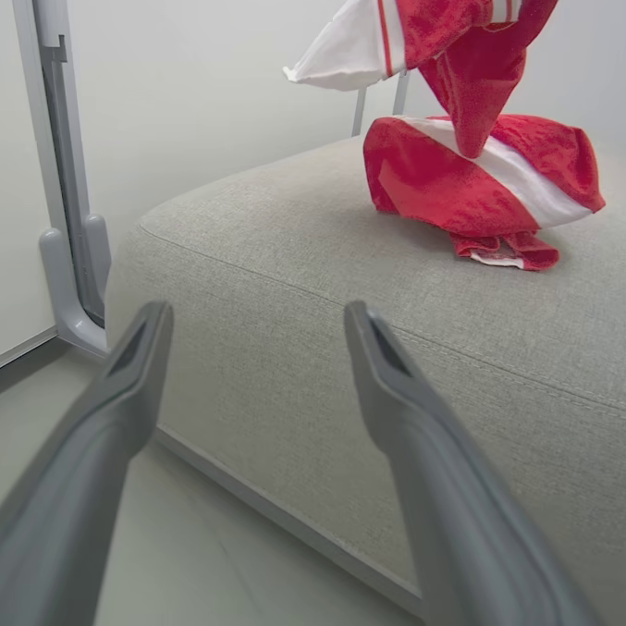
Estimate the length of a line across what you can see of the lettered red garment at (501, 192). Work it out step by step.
Actual span ~ 17.9 cm
Edges: (370, 192), (598, 192)
Span in pixels = 598 - 370 = 228 px
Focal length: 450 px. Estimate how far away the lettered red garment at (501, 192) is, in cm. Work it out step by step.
Distance = focal length * actual span / span in pixels = 450 * 17.9 / 228 = 35.3 cm
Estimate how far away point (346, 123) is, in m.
1.451
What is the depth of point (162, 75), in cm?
75.9
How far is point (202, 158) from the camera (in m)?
0.916
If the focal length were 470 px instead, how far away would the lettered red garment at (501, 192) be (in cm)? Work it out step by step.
Distance = focal length * actual span / span in pixels = 470 * 17.9 / 228 = 36.9 cm
